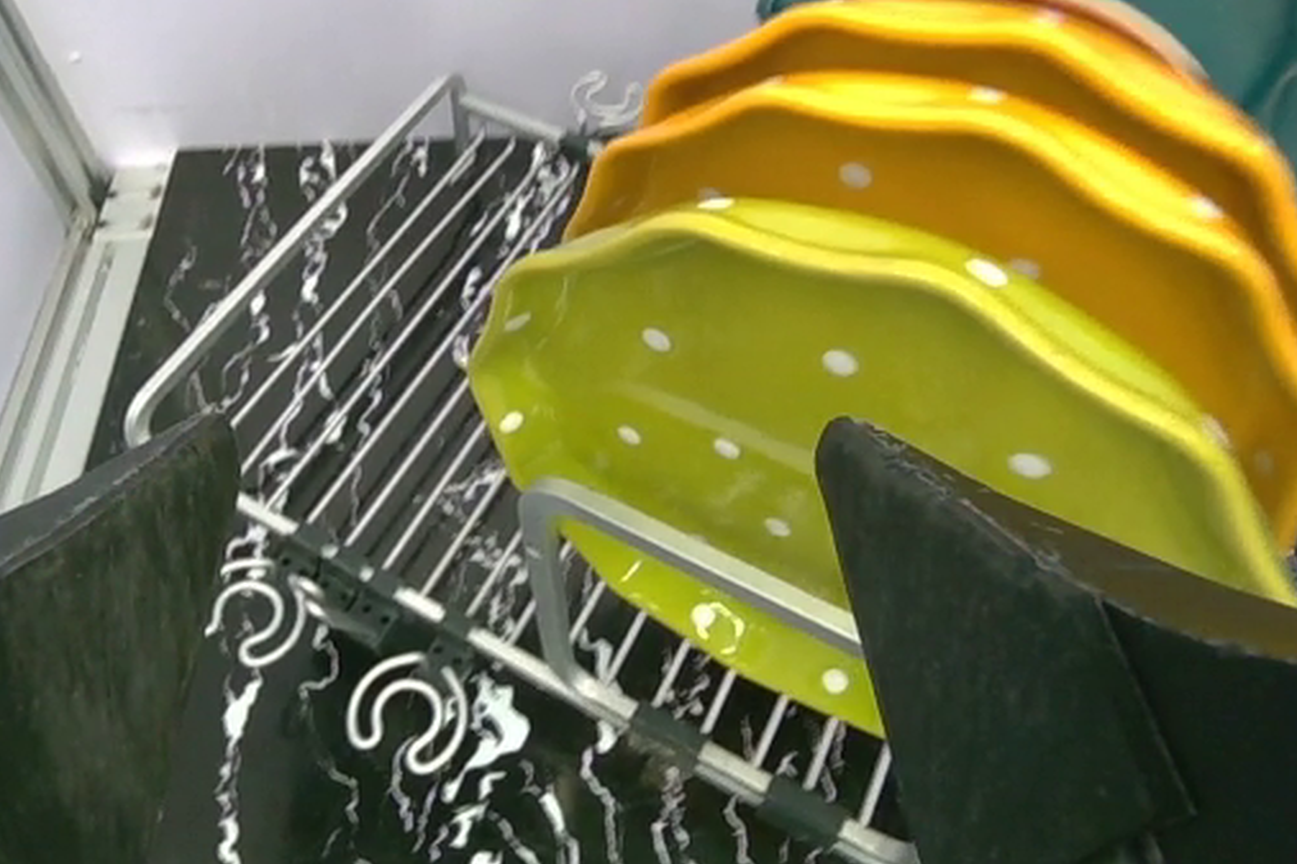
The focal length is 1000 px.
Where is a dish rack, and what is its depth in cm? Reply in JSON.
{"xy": [429, 567], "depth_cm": 52.4}
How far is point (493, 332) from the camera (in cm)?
25.4
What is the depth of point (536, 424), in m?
0.290
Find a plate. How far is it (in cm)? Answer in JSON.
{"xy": [667, 360], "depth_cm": 24.1}
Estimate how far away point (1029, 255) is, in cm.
21.6
